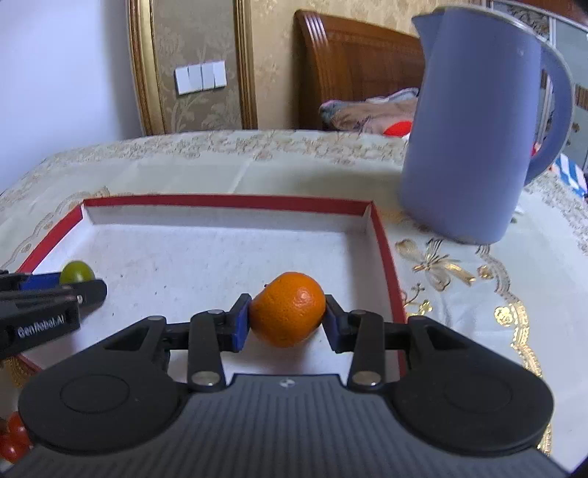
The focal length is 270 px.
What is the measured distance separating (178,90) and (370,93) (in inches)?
33.95

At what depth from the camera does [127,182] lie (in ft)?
1.19

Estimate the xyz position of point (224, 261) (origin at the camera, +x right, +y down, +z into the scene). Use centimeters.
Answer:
(-5.2, 2.3, 22.5)

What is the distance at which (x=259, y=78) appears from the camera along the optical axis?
37.04 inches

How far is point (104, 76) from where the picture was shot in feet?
2.14

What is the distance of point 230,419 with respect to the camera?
0.144 ft

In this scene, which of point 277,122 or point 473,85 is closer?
point 473,85

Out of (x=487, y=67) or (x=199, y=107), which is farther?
(x=199, y=107)

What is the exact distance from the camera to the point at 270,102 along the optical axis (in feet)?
3.34

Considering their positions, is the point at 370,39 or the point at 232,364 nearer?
the point at 232,364

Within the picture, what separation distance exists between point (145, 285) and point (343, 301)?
16.0 cm

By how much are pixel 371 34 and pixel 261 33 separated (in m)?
0.58

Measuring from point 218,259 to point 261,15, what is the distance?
1.02m

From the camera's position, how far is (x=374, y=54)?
1.08 m

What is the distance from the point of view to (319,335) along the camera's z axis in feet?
0.56

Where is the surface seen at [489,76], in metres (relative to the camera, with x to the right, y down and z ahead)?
(0.177, -0.137, 0.159)

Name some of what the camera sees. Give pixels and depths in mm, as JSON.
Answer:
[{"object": "kettle", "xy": [474, 125], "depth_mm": 190}, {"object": "orange", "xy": [287, 309], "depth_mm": 114}]

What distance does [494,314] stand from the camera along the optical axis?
167 mm
